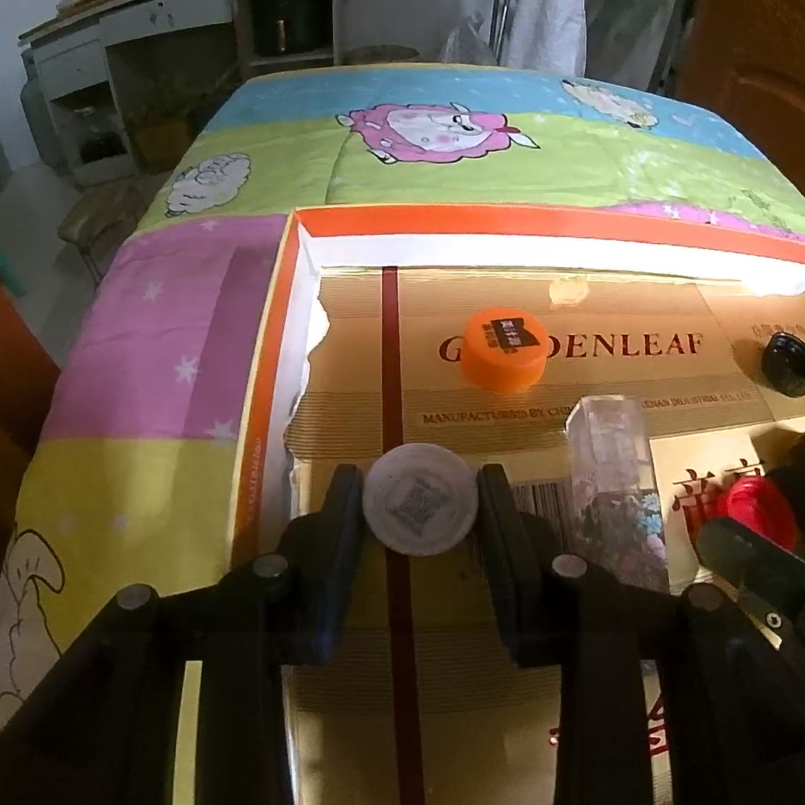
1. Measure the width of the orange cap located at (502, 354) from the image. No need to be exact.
about 3 centimetres
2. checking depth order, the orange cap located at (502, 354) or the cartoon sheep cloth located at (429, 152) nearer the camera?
the orange cap
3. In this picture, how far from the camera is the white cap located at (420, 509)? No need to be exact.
about 11 centimetres
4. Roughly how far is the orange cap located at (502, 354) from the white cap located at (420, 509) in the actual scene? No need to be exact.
about 6 centimetres
